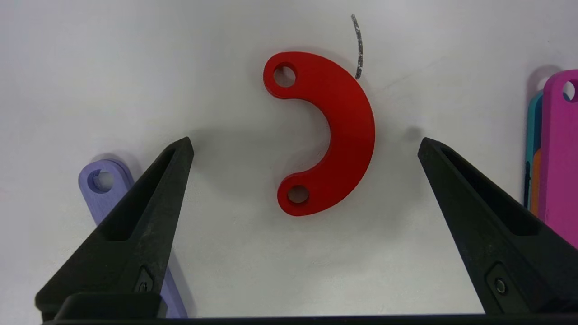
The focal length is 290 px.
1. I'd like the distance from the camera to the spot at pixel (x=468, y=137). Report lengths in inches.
5.3 in.
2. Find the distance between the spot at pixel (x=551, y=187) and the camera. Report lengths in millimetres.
Estimated at 127 mm.
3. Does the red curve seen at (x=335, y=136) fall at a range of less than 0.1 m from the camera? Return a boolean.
false
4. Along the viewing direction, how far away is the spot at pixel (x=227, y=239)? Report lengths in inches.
Maybe 5.3 in.
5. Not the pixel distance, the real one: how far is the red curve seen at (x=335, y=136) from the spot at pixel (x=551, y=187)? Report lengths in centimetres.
About 9.8 cm apart.
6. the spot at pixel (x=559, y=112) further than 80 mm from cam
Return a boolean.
true
